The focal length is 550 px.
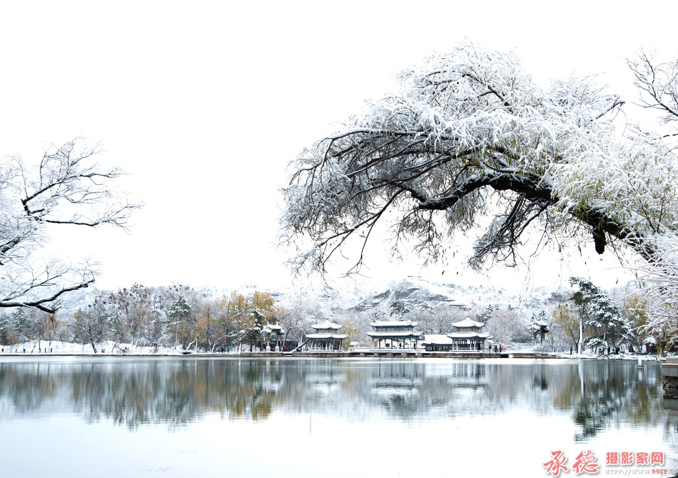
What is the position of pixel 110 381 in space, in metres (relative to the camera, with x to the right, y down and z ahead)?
(-7.48, 4.65, 17.95)

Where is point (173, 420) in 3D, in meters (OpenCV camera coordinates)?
(-2.64, 2.90, 8.75)

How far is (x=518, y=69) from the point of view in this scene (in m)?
4.52

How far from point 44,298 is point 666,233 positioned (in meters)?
9.74

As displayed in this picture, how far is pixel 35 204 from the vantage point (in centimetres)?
973

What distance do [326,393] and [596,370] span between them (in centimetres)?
1892

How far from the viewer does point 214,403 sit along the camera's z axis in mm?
11195

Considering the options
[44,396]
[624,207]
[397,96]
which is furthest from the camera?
[44,396]

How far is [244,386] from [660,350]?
12.9 metres

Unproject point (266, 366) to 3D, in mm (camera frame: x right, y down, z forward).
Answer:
(-4223, 7411, 31922)

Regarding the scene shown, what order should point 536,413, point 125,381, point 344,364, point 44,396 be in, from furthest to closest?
point 344,364 → point 125,381 → point 44,396 → point 536,413

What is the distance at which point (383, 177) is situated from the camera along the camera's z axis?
451cm

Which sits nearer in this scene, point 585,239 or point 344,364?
point 585,239

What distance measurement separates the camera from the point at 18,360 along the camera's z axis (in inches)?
1534

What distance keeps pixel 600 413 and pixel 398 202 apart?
256 inches

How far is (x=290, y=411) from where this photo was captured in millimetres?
9688

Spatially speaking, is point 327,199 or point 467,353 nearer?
point 327,199

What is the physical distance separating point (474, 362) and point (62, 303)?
3777 centimetres

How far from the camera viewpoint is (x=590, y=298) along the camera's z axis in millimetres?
47344

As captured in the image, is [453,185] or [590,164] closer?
[590,164]

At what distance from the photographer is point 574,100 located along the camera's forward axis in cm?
466

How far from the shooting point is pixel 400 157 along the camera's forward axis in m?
4.48

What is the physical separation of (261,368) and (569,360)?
3122 centimetres
